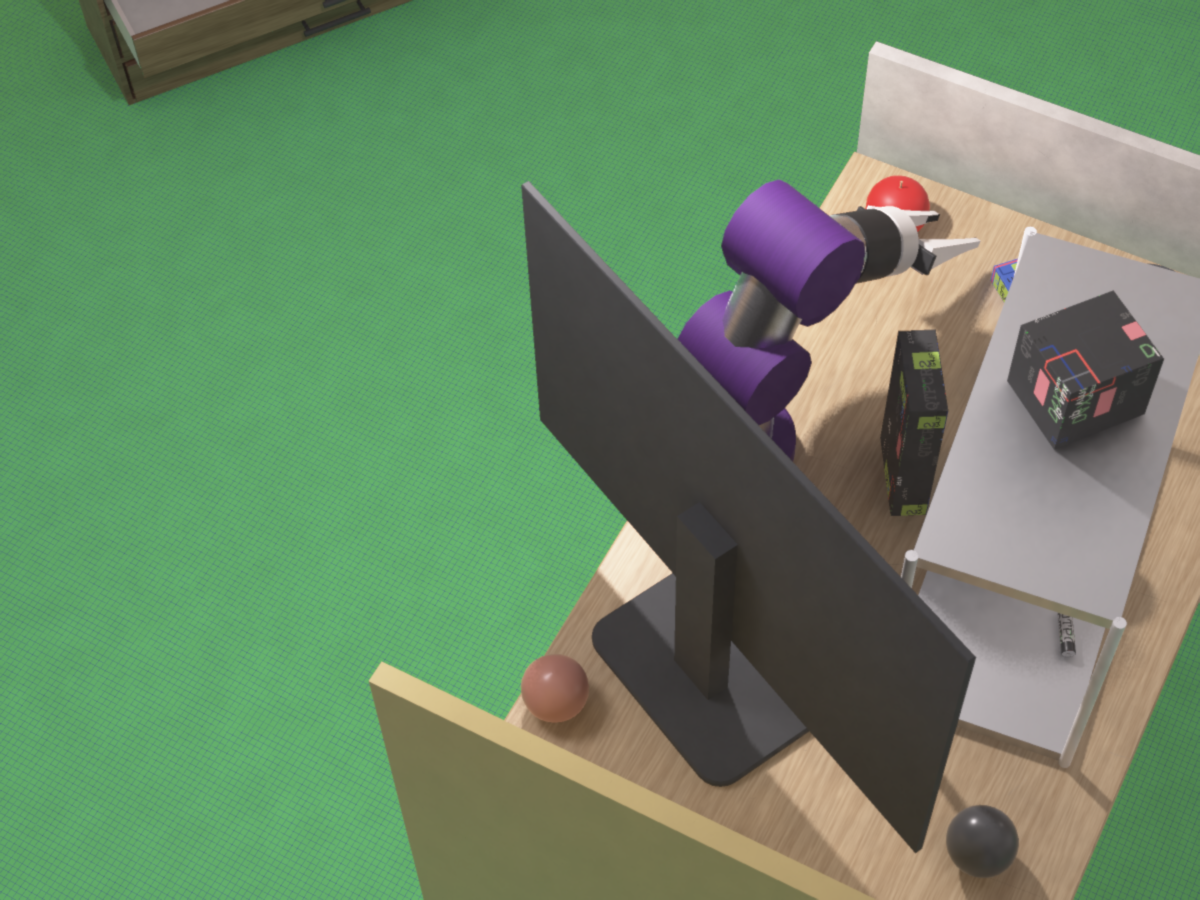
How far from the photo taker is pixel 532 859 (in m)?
1.760

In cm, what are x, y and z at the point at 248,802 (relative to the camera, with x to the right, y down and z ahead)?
(-50.2, 50.3, 288.0)

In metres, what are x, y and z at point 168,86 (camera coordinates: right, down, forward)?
(-0.779, -0.656, 3.640)

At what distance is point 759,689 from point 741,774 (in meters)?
0.093

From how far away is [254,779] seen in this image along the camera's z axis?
2899 millimetres

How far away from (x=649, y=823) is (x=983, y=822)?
1.390ft

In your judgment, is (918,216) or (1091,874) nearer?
(918,216)

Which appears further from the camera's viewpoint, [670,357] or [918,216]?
[918,216]

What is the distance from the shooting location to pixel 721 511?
5.778 ft

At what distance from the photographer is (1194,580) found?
6.747 feet

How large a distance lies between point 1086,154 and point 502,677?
1.198 m

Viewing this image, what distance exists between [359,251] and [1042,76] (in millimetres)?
1269

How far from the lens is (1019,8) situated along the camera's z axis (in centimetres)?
373.6

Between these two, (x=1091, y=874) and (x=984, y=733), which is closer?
(x=984, y=733)

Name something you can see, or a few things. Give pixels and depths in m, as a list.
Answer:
- monitor [735, 558]: 1.783 m

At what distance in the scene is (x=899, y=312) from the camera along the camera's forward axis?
225.6 centimetres

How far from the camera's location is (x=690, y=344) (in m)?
2.000

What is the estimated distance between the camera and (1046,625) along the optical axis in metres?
2.013
